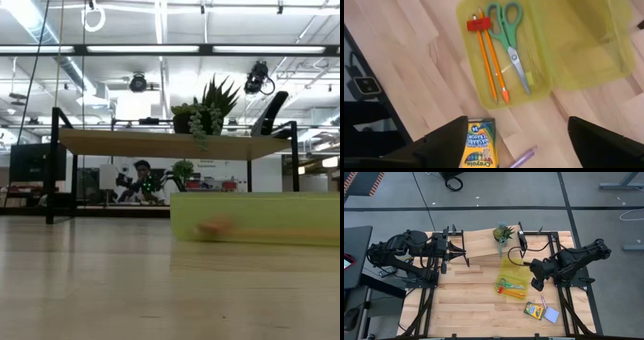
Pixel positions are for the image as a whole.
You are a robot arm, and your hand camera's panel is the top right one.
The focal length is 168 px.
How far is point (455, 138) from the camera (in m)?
0.084
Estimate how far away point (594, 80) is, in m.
0.310
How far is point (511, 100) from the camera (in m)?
0.349
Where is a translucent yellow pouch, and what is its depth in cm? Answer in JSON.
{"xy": [547, 51], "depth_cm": 31.9}
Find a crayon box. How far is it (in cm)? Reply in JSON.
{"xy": [479, 151], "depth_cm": 34.6}
